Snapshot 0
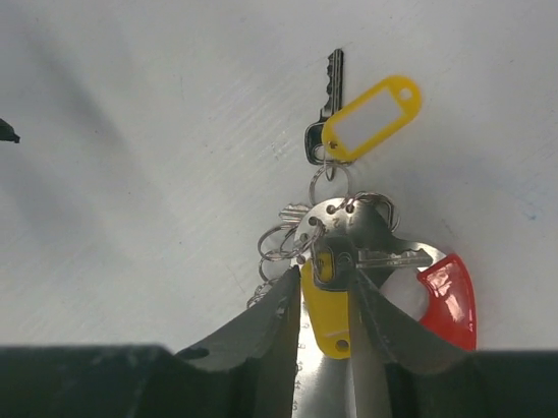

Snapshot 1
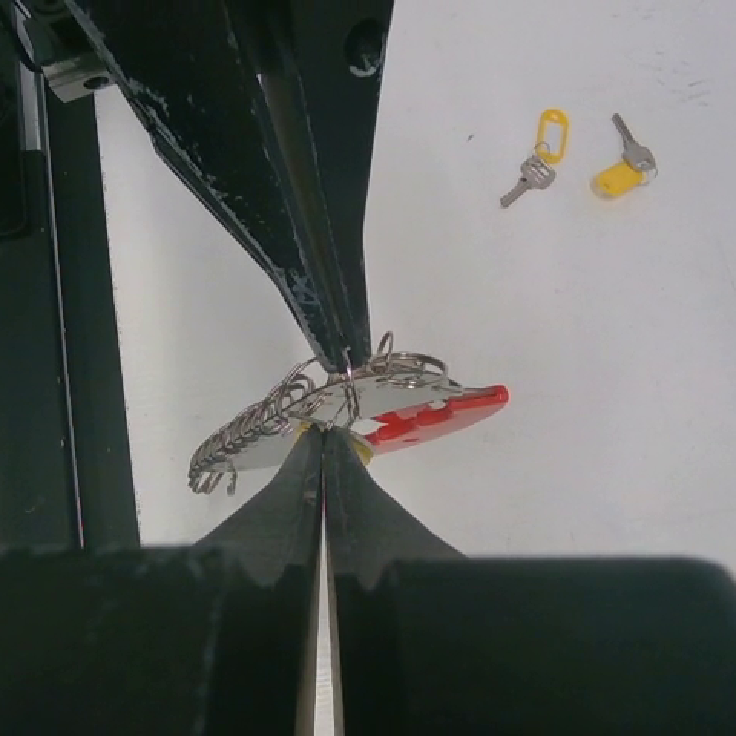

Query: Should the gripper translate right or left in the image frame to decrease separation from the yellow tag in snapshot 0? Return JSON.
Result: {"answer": "right"}
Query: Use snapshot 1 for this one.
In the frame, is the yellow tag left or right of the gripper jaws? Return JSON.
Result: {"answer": "right"}
